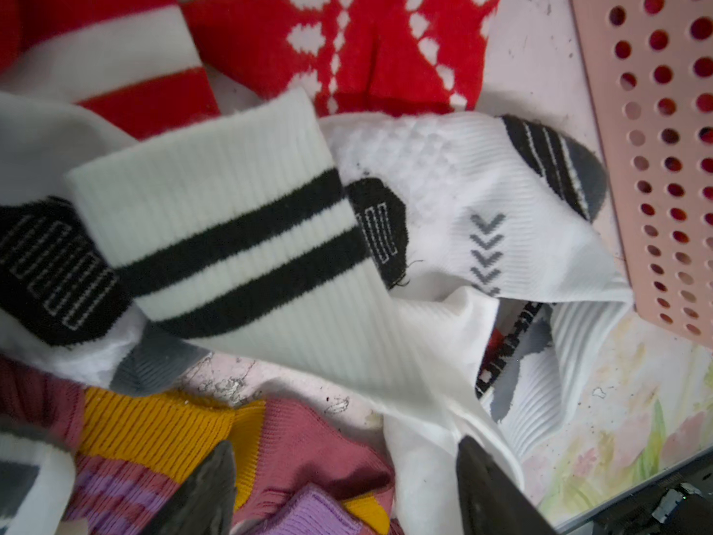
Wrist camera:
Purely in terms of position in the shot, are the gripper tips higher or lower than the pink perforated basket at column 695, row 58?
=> The gripper tips are lower in the shot.
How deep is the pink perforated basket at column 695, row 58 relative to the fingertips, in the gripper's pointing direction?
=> Looks like 4 inches.
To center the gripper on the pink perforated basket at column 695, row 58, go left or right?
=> Right!
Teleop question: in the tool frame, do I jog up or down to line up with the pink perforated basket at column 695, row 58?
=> You'd move up.
